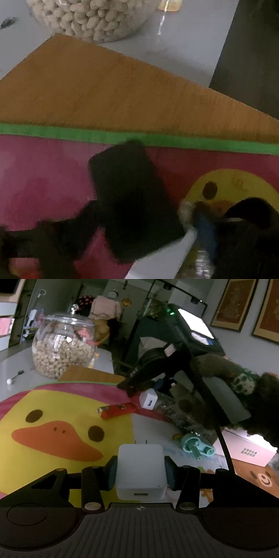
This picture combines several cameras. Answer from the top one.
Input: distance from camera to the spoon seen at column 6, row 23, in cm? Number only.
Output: 48.0
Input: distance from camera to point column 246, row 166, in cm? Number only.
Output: 20.4
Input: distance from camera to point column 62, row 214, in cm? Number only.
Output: 16.1
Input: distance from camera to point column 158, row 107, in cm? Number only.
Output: 23.4
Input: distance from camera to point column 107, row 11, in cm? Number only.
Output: 39.1
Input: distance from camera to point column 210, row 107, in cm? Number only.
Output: 24.4
